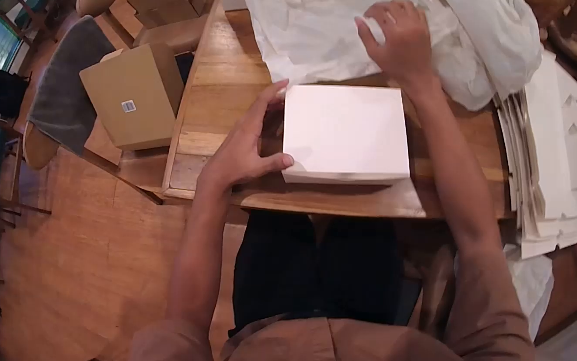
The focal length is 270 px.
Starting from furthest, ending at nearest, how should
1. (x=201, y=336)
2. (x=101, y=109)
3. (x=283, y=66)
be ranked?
(x=101, y=109) → (x=283, y=66) → (x=201, y=336)

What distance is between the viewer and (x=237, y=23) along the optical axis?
0.472 m

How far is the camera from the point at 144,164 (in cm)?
75.4

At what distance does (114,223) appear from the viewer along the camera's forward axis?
1188 mm

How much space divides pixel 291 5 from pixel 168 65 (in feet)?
1.120

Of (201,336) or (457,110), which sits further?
(457,110)

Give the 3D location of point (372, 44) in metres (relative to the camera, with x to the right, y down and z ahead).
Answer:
(0.121, -0.188, 0.330)

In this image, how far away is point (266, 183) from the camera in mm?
393

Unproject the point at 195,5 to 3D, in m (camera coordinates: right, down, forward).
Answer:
(-0.325, -0.607, 0.751)

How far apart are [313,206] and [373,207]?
9.0 cm

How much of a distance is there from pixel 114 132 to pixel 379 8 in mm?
752

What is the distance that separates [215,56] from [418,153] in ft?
1.305

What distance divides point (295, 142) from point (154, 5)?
89.4 centimetres

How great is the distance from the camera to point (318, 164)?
32.5 cm

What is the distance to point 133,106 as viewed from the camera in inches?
23.40

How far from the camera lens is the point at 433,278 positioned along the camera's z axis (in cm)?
61.0

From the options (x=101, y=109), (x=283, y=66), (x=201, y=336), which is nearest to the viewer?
(x=201, y=336)

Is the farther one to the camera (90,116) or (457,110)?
(90,116)

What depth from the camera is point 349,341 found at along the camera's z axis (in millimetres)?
307

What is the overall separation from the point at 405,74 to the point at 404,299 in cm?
50.7

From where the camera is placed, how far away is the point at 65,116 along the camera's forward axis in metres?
0.531

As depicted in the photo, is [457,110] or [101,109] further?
[101,109]

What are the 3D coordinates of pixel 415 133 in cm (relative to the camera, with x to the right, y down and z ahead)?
(20.3, -7.1, 38.9)
